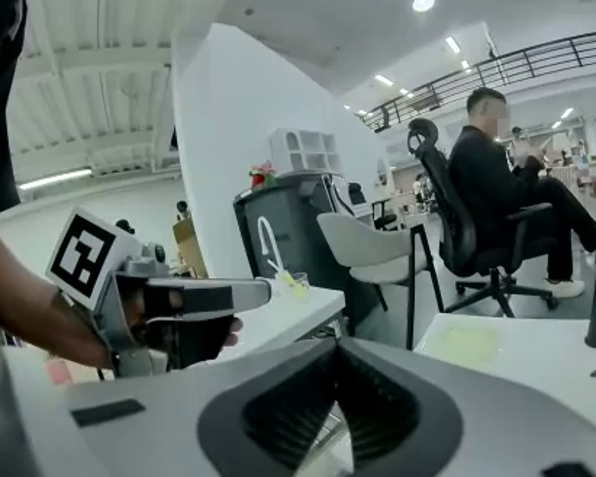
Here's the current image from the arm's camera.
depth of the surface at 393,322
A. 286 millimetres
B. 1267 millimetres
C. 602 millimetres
B
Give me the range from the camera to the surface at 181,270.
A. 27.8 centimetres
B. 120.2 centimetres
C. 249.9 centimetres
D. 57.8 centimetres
C
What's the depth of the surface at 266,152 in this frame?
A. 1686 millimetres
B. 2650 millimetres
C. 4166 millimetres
B
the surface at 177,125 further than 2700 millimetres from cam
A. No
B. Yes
A
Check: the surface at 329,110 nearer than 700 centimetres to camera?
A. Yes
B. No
A
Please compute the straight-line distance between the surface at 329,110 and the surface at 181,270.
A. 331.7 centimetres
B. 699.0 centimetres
A
